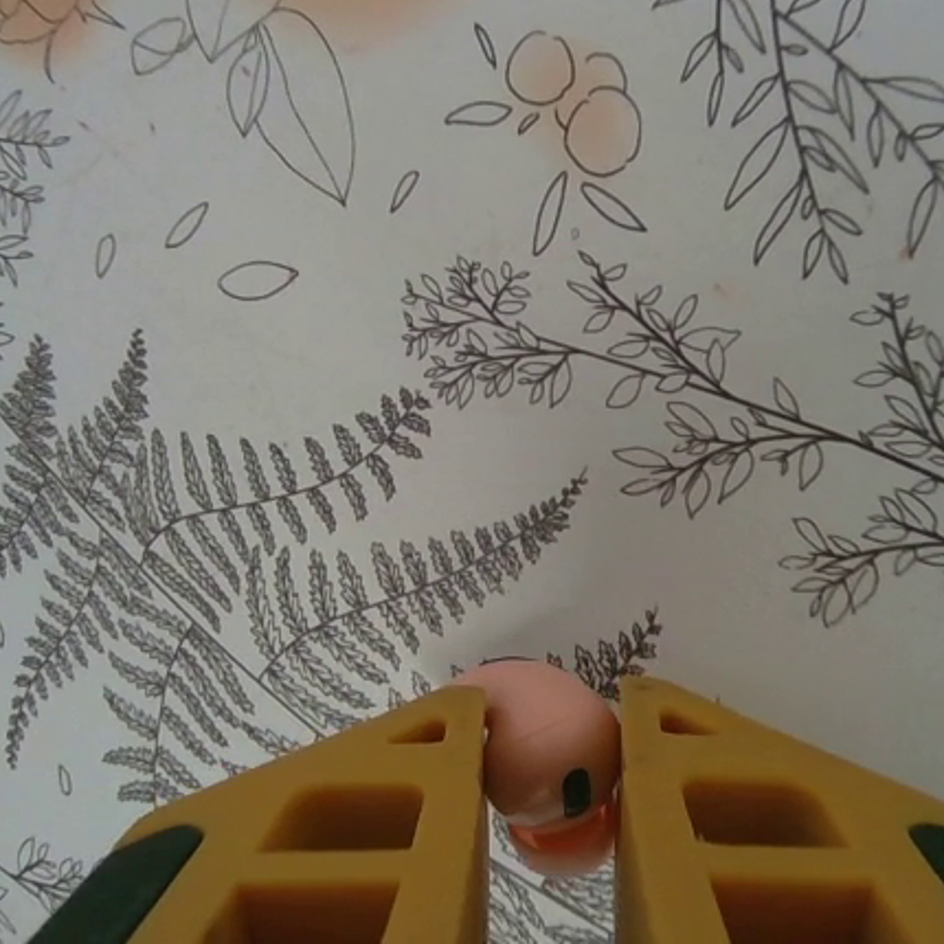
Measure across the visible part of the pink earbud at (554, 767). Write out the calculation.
Actual span ≈ 2.3 cm
Opposite edges: (522, 659), (585, 872)
Span in the image = √((585 - 522)² + (872 - 659)²) = 222 px
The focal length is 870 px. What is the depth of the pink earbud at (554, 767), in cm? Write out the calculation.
Depth = focal length × actual span / span in the image = 870 × 2.3 / 222 = 9.0 cm
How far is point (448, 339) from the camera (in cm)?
10.6
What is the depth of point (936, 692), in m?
0.09
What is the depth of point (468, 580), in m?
0.11
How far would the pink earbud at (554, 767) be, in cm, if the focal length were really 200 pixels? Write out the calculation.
Depth = focal length × actual span / span in the image = 200 × 2.3 / 222 = 2.1 cm
